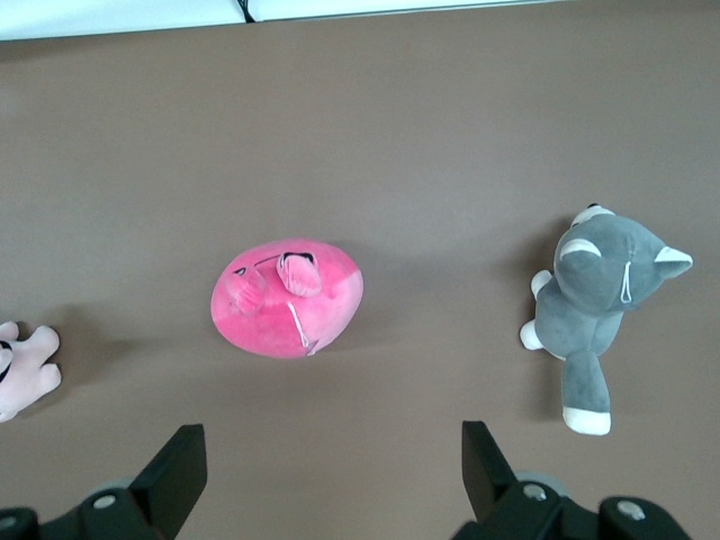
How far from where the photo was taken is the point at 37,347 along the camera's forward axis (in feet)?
1.965

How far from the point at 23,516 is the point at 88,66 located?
2.330ft

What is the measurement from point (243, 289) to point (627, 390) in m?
0.554

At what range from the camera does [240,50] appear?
0.618m

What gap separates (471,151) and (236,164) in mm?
335

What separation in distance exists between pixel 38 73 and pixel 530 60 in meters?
0.706

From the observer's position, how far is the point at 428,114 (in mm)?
614

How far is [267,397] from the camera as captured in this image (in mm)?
633

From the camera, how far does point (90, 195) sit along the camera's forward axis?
0.629 m

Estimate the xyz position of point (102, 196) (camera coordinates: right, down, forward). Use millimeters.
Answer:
(-378, -110, 629)

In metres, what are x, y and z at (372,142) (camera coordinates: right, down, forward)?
(0.014, -0.183, 0.617)

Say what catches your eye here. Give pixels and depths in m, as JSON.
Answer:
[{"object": "cat", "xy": [603, 305], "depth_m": 0.490}, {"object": "pink toy", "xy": [288, 297], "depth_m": 0.468}]

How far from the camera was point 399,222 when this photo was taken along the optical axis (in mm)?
620

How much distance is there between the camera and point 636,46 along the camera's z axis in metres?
0.603

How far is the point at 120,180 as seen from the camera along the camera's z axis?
0.627m
